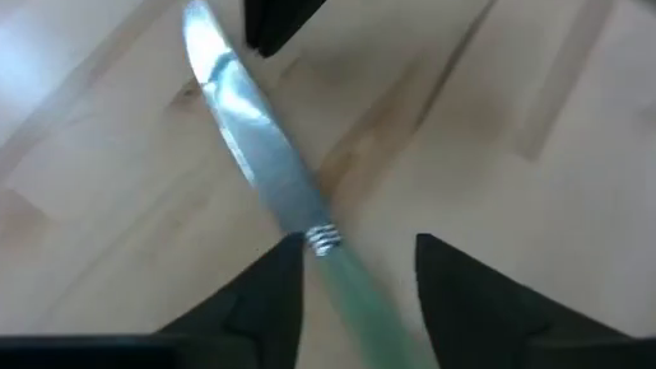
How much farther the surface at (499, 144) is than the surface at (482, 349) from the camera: 8 cm.
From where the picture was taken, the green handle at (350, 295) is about 14 cm away.
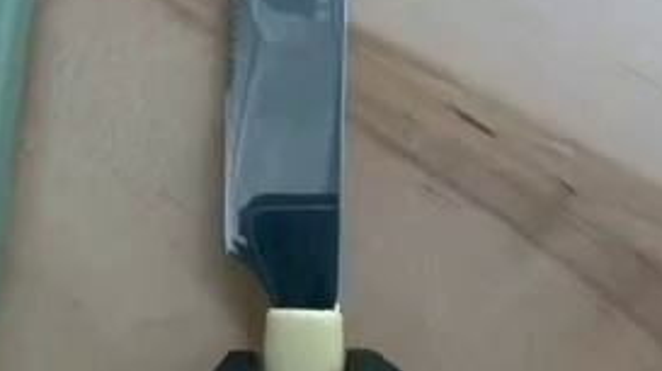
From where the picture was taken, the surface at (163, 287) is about 11 cm away.
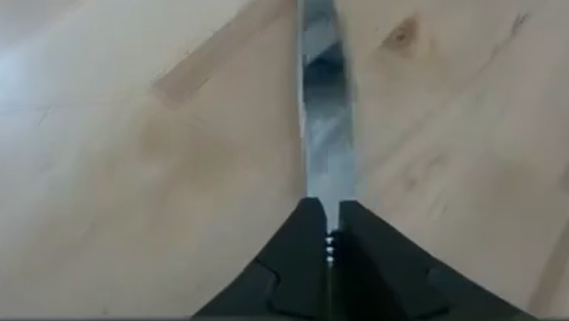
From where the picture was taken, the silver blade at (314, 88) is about 14 cm away.
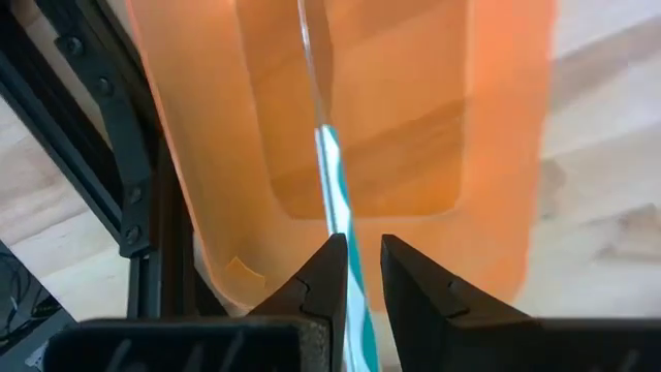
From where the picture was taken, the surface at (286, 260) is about 22 cm away.
